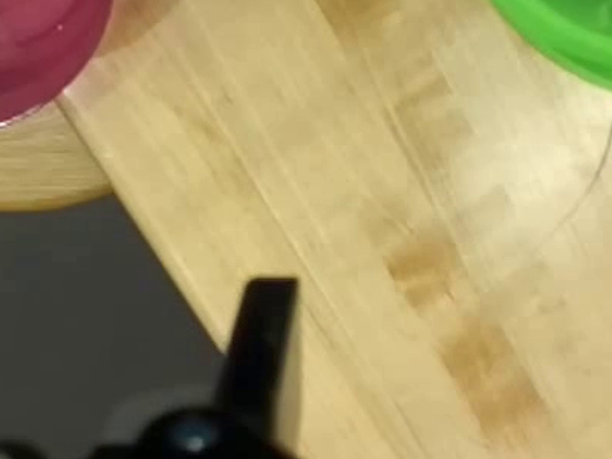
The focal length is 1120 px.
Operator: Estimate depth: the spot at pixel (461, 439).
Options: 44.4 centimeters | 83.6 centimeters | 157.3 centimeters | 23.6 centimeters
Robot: 44.4 centimeters
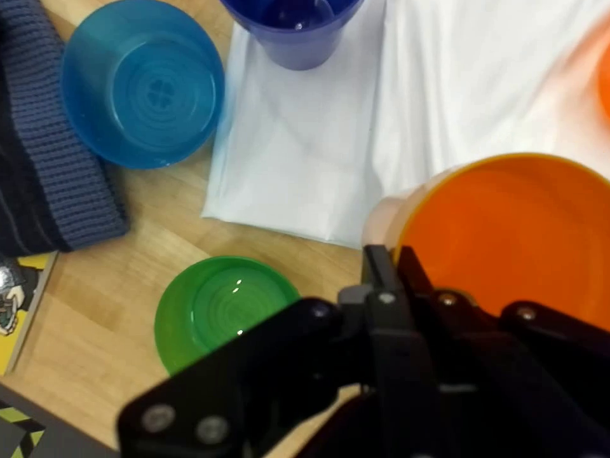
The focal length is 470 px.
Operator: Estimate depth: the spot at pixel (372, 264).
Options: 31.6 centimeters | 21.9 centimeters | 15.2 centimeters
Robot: 15.2 centimeters
